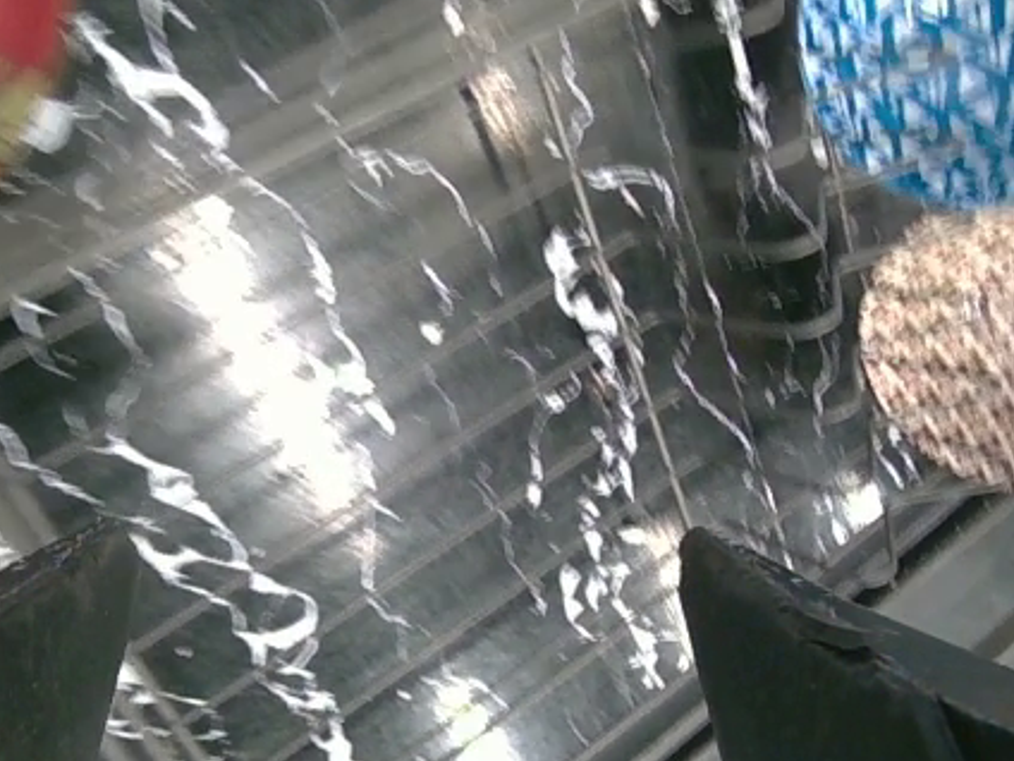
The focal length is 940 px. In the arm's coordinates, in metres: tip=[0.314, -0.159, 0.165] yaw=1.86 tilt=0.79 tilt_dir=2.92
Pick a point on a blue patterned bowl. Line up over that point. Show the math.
Blue patterned bowl: pixel (991, 39)
Spot straight below the gripper: (195, 395)
Offset right in the image: about 0.216 m
Offset up in the image: about 0.109 m
Image right, in the arm's axes = (cos(yaw), sin(yaw)) = (cos(1.86), sin(1.86)) = (-0.285, 0.958)
Image up, in the arm's axes = (-sin(yaw), cos(yaw)) = (-0.958, -0.285)
Move = offset right * image right + offset up * image up = 0.216 * (-0.285, 0.958) + 0.109 * (-0.958, -0.285) = (-0.166, 0.176) m
New position = tip + move = (0.314, -0.159) + (-0.166, 0.176) = (0.148, 0.017) m
Distance to move = sqrt((-0.166)^2 + 0.176^2) = 0.242 m
Lined up before the move (within 0.02 m)? 0.242 >= 0.02, so no
